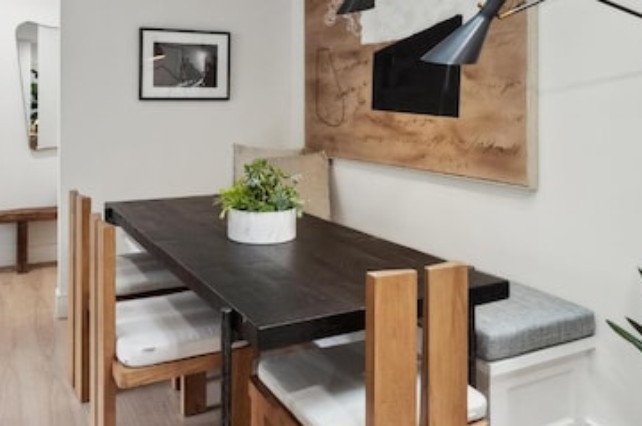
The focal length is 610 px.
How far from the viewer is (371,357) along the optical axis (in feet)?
4.31

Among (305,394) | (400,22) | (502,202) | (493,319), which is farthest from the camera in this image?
(400,22)

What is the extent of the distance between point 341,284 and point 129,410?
4.54ft

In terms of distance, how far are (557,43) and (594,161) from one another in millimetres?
457

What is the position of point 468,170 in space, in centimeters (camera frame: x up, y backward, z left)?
(19, -269, -62)

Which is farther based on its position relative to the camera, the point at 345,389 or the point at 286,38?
the point at 286,38

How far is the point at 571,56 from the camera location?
2.25 metres

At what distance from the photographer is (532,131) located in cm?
240

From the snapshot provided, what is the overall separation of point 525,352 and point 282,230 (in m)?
0.89

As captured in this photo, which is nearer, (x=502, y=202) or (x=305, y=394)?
(x=305, y=394)

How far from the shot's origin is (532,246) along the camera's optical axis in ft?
8.10

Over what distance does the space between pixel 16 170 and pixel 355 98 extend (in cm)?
295

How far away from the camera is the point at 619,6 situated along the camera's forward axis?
1.97m

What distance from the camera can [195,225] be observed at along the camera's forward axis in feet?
7.75

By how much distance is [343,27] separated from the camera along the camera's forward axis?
351 centimetres

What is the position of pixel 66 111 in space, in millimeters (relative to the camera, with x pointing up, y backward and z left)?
(600, -3480, 1501)

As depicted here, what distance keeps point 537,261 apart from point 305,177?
156 cm

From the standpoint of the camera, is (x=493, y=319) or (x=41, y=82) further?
(x=41, y=82)

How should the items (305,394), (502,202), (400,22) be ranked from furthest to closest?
(400,22)
(502,202)
(305,394)

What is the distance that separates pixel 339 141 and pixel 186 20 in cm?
125

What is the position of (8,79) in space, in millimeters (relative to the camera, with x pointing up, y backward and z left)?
(1055, -4604, 2469)

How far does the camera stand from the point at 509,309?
2.20 metres

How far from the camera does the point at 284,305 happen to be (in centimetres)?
147
